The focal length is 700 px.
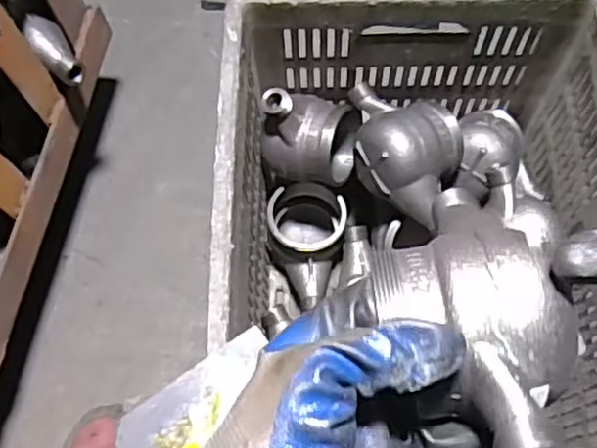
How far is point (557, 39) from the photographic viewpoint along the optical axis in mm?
621

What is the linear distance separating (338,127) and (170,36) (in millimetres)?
326

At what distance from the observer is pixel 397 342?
0.832 feet

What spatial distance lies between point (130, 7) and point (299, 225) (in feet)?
1.138

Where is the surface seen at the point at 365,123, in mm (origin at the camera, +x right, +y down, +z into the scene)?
(62, -92, 651)

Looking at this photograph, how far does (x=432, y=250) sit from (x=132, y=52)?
0.656 meters

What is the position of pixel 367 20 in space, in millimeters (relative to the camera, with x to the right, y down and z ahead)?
(57, -168, 591)

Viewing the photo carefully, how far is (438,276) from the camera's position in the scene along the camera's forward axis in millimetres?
286

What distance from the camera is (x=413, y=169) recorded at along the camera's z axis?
622 millimetres

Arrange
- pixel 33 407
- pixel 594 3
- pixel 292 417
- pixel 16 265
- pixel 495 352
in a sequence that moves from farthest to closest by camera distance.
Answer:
1. pixel 33 407
2. pixel 16 265
3. pixel 594 3
4. pixel 495 352
5. pixel 292 417

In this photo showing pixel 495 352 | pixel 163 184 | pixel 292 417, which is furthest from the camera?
pixel 163 184

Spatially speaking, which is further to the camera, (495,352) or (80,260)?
(80,260)

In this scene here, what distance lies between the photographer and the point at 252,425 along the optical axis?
0.795 feet

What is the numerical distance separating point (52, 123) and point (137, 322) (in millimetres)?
226

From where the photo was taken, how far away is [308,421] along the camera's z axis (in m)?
0.235

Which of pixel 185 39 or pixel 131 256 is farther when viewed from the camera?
pixel 185 39

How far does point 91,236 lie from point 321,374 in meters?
0.599

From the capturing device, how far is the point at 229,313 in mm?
494

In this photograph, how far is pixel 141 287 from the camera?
0.779 meters

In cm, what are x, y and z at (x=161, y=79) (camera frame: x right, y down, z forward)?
(-16.4, -17.3, 86.3)

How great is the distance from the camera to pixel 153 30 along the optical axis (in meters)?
0.872

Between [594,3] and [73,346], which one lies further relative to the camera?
[73,346]

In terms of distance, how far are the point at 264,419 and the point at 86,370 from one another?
0.548 meters
